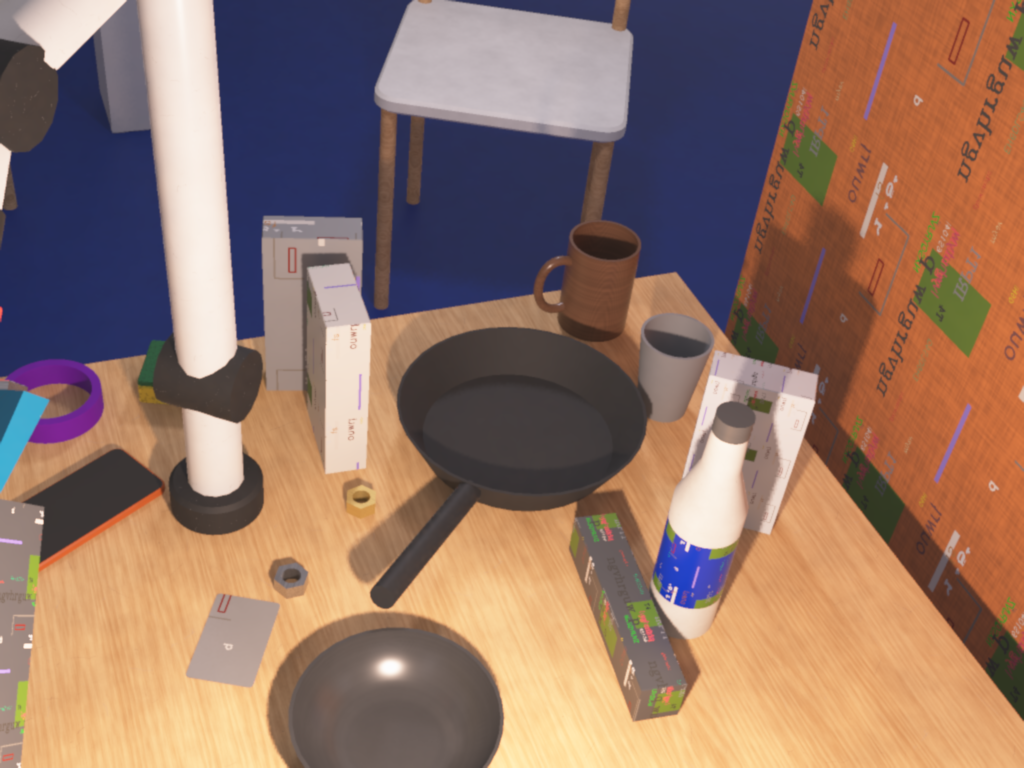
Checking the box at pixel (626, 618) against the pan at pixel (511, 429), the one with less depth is the box.
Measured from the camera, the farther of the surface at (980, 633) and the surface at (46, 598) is the surface at (980, 633).
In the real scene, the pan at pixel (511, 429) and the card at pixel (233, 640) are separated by 35.3 centimetres, point to point.
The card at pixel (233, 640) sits 104.4 centimetres from the camera.
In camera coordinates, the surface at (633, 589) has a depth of 107.3 centimetres.
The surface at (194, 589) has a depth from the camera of 108.0 centimetres.
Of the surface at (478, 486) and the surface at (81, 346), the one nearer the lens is the surface at (478, 486).
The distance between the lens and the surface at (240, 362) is 102.7 centimetres.
